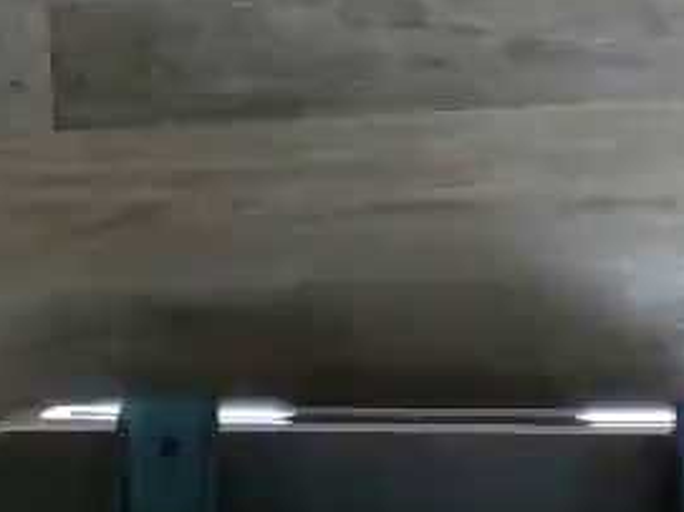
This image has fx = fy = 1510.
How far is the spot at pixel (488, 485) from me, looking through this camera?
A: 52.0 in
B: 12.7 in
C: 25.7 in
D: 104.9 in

C

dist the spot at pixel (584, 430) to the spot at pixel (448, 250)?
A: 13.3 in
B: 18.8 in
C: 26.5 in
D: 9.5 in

A

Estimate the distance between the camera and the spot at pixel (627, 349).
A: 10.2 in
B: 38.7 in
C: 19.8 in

B

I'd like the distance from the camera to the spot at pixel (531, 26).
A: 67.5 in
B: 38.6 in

B

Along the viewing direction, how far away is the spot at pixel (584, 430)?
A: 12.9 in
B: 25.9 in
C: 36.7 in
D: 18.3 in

B

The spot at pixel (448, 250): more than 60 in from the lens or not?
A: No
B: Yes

A

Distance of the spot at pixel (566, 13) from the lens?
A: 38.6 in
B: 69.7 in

A

